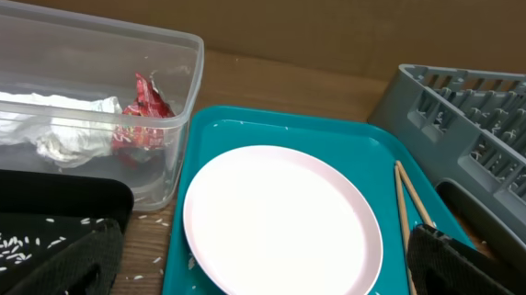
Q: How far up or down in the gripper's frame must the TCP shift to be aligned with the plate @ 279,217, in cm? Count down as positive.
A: +13.4
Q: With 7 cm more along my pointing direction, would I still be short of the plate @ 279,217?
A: yes
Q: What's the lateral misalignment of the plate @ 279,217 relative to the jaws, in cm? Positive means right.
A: +1.3
